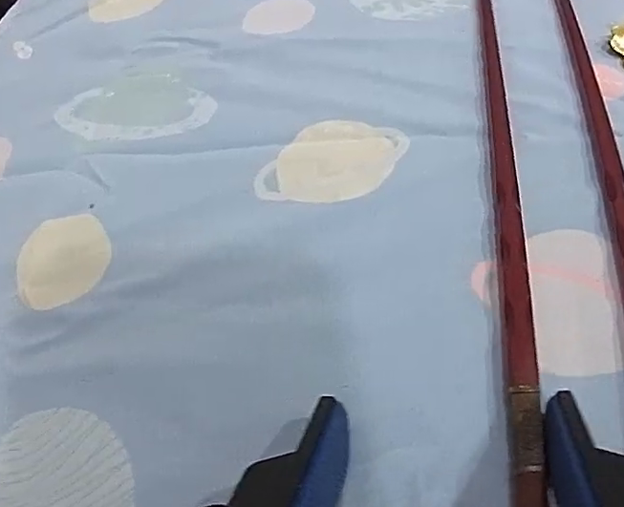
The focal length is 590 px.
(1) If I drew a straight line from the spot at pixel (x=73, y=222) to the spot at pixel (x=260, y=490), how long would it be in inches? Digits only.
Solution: 4.8
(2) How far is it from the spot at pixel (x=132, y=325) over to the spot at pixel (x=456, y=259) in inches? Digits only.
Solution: 3.4
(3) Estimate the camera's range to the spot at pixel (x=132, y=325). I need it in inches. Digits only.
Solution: 6.0
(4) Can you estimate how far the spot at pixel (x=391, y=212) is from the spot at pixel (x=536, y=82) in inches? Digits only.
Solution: 2.8
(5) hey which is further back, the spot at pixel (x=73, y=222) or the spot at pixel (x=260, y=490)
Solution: spot at pixel (x=73, y=222)
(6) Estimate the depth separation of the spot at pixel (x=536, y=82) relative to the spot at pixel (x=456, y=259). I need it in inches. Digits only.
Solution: 1.2
